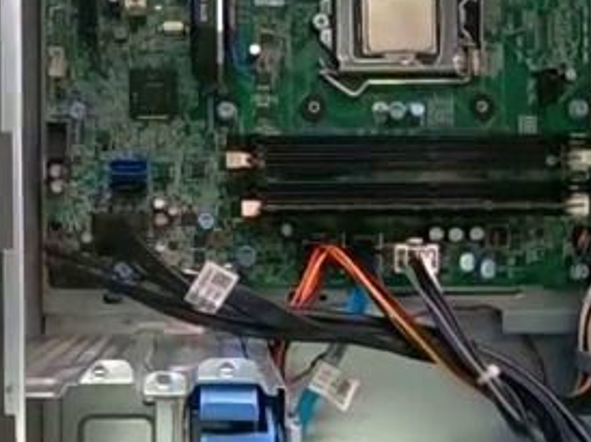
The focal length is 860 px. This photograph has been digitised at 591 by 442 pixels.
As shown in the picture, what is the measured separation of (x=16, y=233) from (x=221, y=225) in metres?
0.160

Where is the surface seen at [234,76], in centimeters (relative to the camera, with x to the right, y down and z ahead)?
(-2.8, -6.4, 38.1)

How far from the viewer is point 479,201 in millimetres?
384

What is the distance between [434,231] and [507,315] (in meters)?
0.056

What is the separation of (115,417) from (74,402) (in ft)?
0.066

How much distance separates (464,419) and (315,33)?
0.626 feet

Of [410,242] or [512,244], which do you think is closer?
[410,242]

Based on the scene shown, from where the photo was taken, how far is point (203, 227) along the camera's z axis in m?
0.370

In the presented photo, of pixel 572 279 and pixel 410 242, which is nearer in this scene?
pixel 410 242

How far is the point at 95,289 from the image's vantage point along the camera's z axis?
37.5 centimetres

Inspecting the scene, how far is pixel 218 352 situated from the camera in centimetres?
28.9

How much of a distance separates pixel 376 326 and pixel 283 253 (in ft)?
0.202

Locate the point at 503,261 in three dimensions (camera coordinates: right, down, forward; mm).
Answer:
(91, 18, 391)

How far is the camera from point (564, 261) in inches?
15.60

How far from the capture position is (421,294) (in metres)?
0.346

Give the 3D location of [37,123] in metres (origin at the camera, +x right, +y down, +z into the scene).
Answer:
(-0.113, -0.043, 0.365)

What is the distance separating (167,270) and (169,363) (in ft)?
0.201

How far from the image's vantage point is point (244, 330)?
322 millimetres

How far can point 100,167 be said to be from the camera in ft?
1.219

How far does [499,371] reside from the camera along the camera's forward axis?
1.102 feet

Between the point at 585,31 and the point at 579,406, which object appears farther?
the point at 585,31
